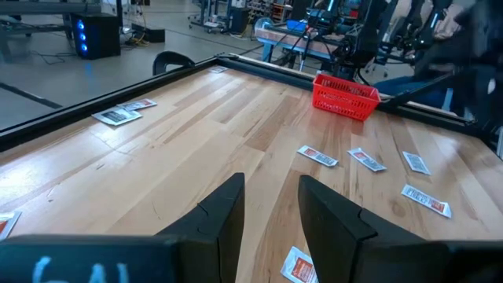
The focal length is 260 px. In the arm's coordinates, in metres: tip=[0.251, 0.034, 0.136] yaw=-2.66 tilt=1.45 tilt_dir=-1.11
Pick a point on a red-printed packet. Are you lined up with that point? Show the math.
Red-printed packet: at (297, 270)
Where the gripper would land if lowered vertically: below the picture
Offset right in the picture ≈ 0.058 m
Offset up in the picture ≈ 0.069 m
Picture right, in the arm's axes = (cos(yaw), sin(yaw)) = (cos(-2.66), sin(-2.66)) = (-0.886, -0.463)
Picture up, in the arm's axes = (-sin(yaw), cos(yaw)) = (0.463, -0.886)
Move = offset right × picture right + offset up × picture up = 0.058 × (-0.886, -0.463) + 0.069 × (0.463, -0.886) = (-0.019, -0.088) m
Target = tip + move = (0.251, 0.034) + (-0.019, -0.088) = (0.232, -0.054) m
Length of the move = √((-0.019)² + (-0.088)²) = 0.090 m
Lined up (within 0.02 m)? 0.090 ≥ 0.02, so no
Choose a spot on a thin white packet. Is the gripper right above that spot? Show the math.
Thin white packet: at (438, 207)
Where the gripper would land if lowered vertically: below the picture
Offset right in the picture ≈ 0.284 m
Offset up in the picture ≈ 0.191 m
Picture right, in the arm's axes = (cos(yaw), sin(yaw)) = (cos(-2.66), sin(-2.66)) = (-0.886, -0.463)
Picture up, in the arm's axes = (-sin(yaw), cos(yaw)) = (0.463, -0.886)
Move = offset right × picture right + offset up × picture up = 0.284 × (-0.886, -0.463) + 0.191 × (0.463, -0.886) = (-0.163, -0.301) m
Target = tip + move = (0.251, 0.034) + (-0.163, -0.301) = (0.088, -0.267) m
Length of the move = √((-0.163)² + (-0.301)²) = 0.342 m
Lined up (within 0.02 m)? 0.342 ≥ 0.02, so no
